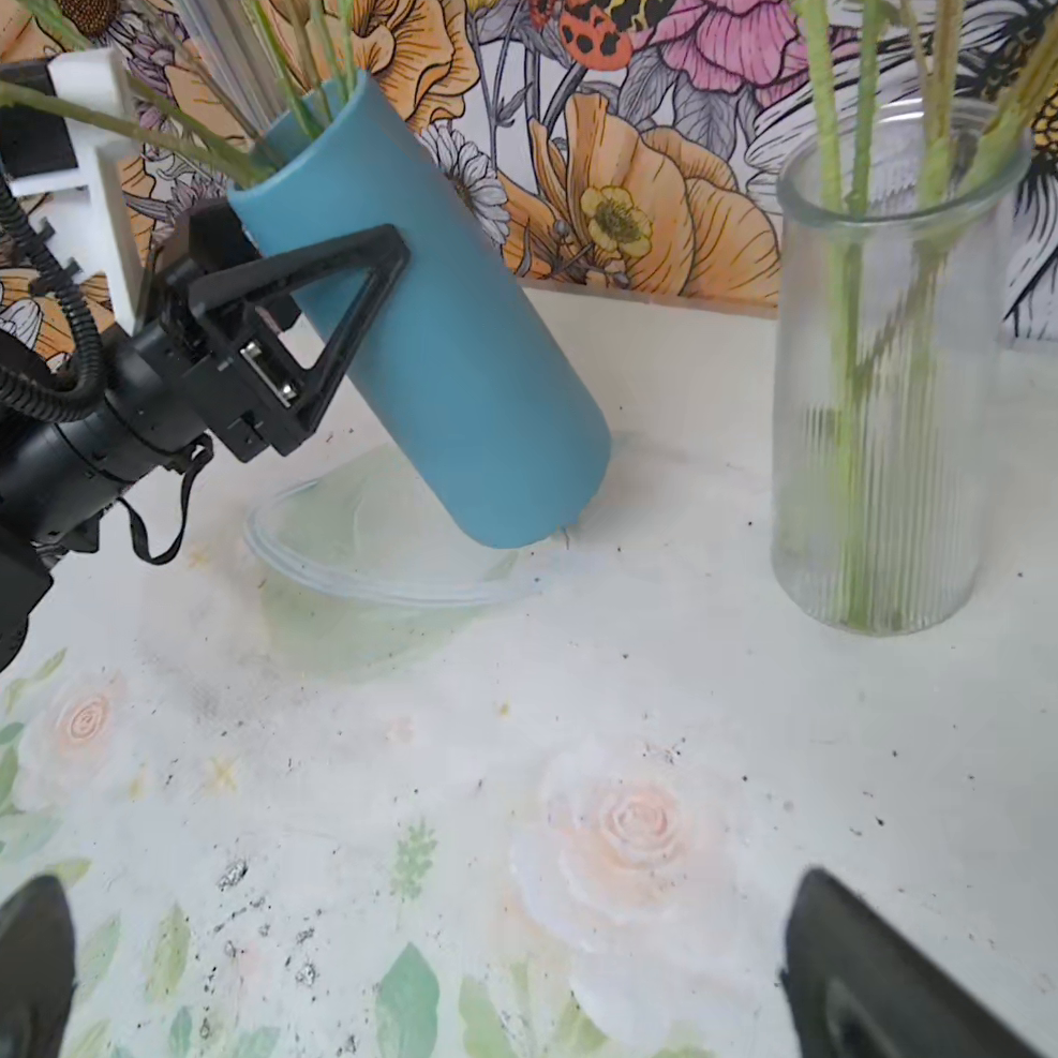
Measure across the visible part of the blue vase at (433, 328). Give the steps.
Actual size ≈ 22.0 cm
Endpoints: (287, 117), (569, 524)
Apparent size = sqrt((569 - 287)^2 + (524 - 117)^2) = 495 px
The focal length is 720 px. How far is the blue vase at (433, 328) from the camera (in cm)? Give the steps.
Distance = focal length * actual size / apparent size = 720 * 22.0 / 495 = 32.0 cm
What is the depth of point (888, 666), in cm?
32.6
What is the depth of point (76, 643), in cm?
55.8
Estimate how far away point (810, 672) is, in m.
0.338
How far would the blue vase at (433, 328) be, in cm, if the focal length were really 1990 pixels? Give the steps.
Distance = focal length * actual size / apparent size = 1990 * 22.0 / 495 = 88.4 cm
